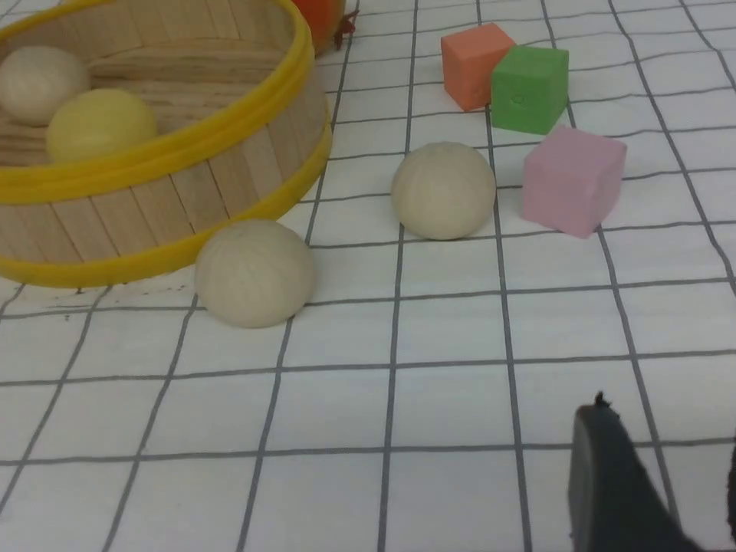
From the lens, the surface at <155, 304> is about 33.4 centimetres away.
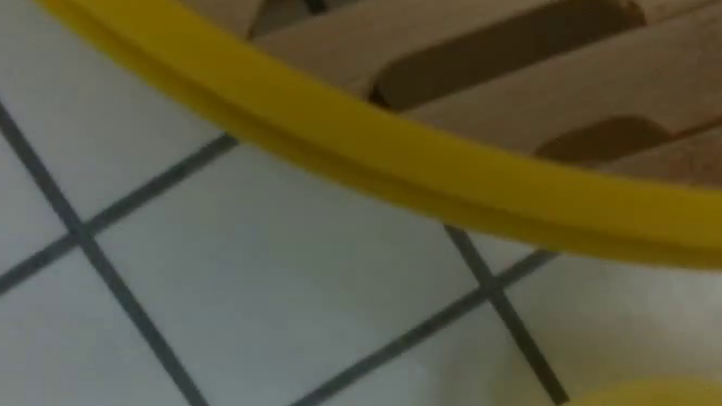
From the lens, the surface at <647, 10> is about 12.8 centimetres away.
